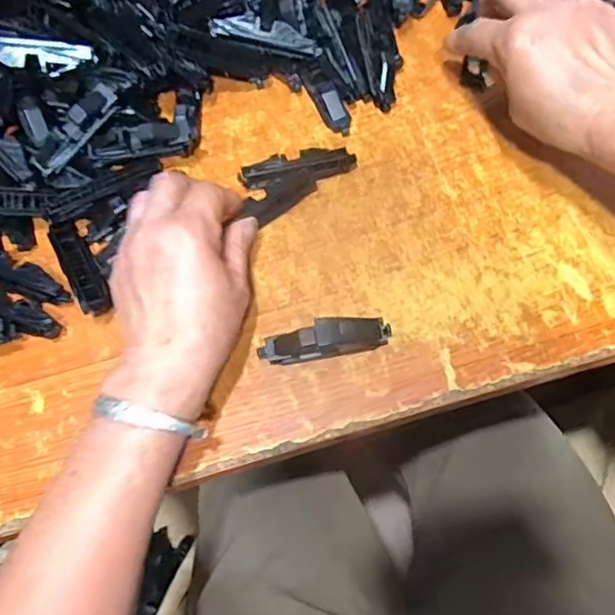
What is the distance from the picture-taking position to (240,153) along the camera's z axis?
0.430 meters

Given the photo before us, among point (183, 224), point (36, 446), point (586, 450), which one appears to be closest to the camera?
point (183, 224)

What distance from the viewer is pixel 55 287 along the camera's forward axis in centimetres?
38.9

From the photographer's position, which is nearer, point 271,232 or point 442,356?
point 442,356

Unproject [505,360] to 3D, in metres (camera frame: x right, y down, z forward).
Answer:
(0.122, 0.033, 0.355)

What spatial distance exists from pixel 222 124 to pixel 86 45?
0.105 meters

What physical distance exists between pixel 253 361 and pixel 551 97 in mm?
239

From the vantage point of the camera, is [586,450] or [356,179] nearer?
[356,179]

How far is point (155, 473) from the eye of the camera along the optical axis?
0.297 metres

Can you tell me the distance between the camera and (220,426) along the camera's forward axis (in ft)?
1.158

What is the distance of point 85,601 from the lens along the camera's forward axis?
0.875ft

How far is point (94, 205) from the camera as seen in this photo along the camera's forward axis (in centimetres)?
40.2

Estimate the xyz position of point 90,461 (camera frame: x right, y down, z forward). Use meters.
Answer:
(-0.111, 0.079, 0.294)

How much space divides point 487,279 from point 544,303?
38 mm

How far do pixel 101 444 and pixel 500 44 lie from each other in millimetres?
321

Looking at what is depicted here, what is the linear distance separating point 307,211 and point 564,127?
0.170m

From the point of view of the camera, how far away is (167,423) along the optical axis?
0.297 metres

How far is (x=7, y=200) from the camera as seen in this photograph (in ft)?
1.303

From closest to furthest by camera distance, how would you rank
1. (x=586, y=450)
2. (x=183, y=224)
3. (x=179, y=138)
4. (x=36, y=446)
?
1. (x=183, y=224)
2. (x=36, y=446)
3. (x=179, y=138)
4. (x=586, y=450)

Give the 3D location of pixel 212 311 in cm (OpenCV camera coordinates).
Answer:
(-5.3, 0.2, 32.0)

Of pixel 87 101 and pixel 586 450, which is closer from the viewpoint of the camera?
pixel 87 101

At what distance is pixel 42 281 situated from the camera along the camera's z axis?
0.387m

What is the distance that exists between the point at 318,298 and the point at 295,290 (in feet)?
0.055
